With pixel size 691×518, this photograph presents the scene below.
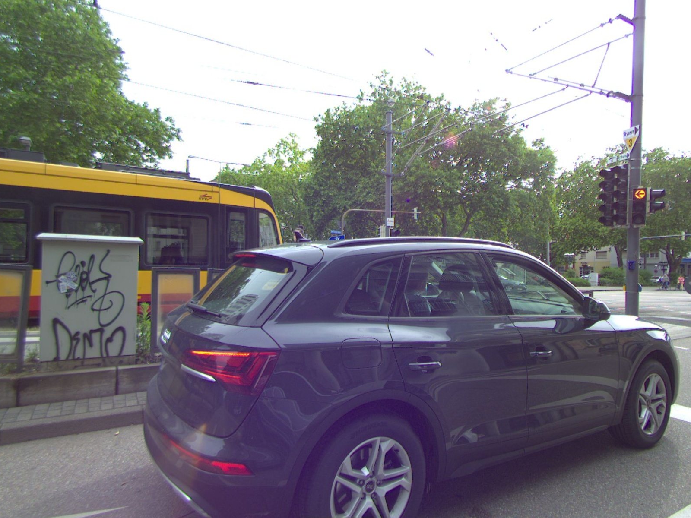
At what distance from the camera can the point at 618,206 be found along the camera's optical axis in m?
9.67

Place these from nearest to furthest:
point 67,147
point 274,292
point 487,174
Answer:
point 274,292 → point 67,147 → point 487,174

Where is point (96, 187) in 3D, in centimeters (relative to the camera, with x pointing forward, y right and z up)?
(920, -535, 148)

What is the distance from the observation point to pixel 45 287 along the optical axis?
3.96 m

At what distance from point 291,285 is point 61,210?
1123 cm

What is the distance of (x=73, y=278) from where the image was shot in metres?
4.08

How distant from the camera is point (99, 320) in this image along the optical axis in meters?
4.19

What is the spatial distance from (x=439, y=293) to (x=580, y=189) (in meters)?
81.4

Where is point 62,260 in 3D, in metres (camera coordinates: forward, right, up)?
(4.04, -2.67, -0.01)

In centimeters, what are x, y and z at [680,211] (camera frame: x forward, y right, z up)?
(5824, 4624, 629)

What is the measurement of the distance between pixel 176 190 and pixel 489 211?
37806 mm

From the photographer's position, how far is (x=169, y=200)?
993cm

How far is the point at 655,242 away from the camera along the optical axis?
67.7 m

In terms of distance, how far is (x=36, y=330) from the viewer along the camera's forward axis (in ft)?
12.8

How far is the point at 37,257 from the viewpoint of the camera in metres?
3.92

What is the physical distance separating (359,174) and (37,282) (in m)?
45.2

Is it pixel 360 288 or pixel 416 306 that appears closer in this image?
pixel 360 288

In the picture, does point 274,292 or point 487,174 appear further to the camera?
point 487,174

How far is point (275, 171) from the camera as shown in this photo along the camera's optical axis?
5402 centimetres

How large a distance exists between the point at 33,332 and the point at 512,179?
47593 mm

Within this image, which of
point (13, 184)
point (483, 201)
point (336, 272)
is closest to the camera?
point (336, 272)

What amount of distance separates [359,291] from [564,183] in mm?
86594

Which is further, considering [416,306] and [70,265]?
[70,265]
